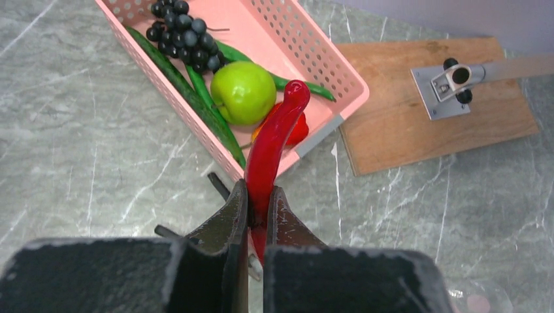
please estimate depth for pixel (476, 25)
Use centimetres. It's 56 centimetres away.
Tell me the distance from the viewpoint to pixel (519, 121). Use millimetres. Looks like 551 millimetres.
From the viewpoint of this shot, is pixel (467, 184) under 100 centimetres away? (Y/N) Y
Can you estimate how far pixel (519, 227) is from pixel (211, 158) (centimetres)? I'd say 54 centimetres.
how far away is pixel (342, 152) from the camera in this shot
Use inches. 17 inches, roughly.
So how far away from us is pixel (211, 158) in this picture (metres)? Roughly 0.37 metres from the viewpoint.
